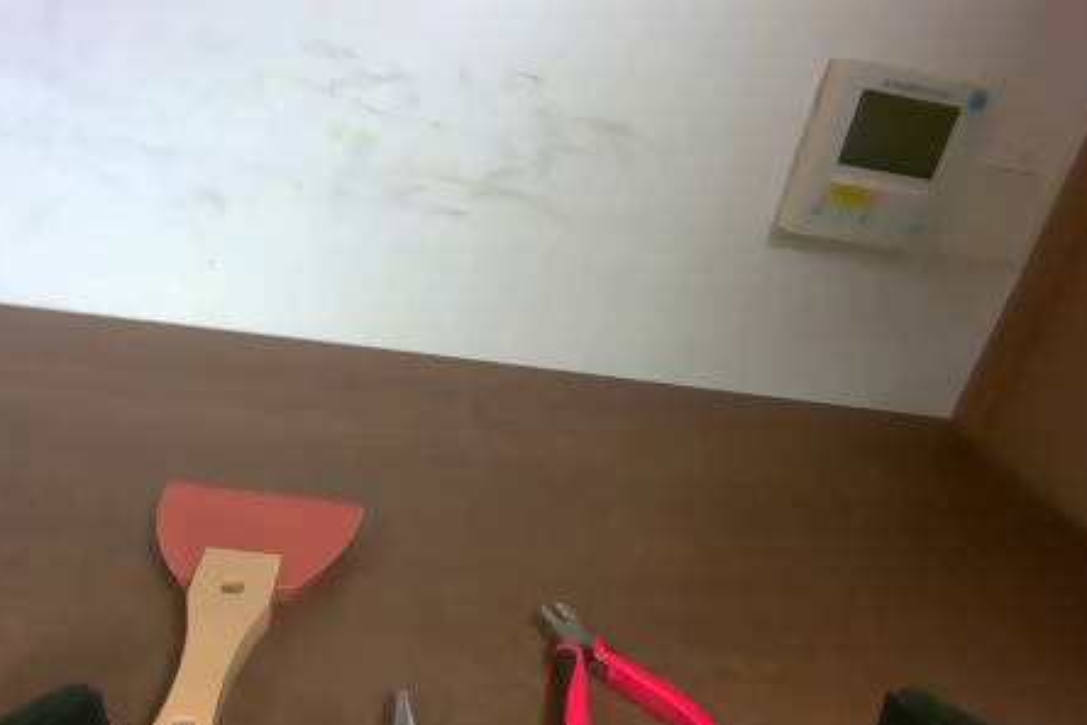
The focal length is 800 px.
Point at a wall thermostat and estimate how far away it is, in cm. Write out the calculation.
Position in the image: (892, 137)
Opposite edges: (862, 241), (905, 71)
Apparent size = √((905 − 862)² + (241 − 71)²) = 175 px
True size ≈ 12.4 cm
Distance = focal length × true size ÷ apparent size = 800 × 12.4 ÷ 175 = 56.7 cm
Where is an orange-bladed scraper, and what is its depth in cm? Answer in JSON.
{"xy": [245, 540], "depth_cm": 37.2}
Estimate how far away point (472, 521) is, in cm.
44.7
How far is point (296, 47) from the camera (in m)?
0.522
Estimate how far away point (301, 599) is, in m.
0.365
